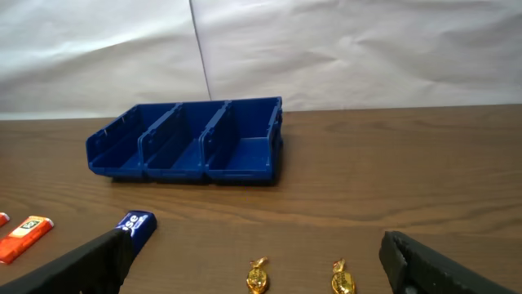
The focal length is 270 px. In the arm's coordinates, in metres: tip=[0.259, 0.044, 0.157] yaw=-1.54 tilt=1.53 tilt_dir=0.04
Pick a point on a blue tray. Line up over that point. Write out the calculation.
Blue tray: pixel (167, 127)
Going straight down, the gripper lands: below the picture
Error right in the picture ≈ -0.181 m
Error up in the picture ≈ 0.339 m
Picture right, in the arm's axes = (cos(yaw), sin(yaw)) = (cos(-1.54), sin(-1.54)) = (0.031, -1.000)
Picture up, in the arm's axes = (-sin(yaw), cos(yaw)) = (1.000, 0.031)
Move = error right * picture right + error up * picture up = -0.181 * (0.031, -1.000) + 0.339 * (1.000, 0.031) = (0.333, 0.192) m
Target = tip + move = (0.259, 0.044) + (0.333, 0.192) = (0.592, 0.236) m
Length of the move = sqrt(0.333^2 + 0.192^2) = 0.384 m
Lined up before moving (within 0.02 m)? 0.384 >= 0.02, so no
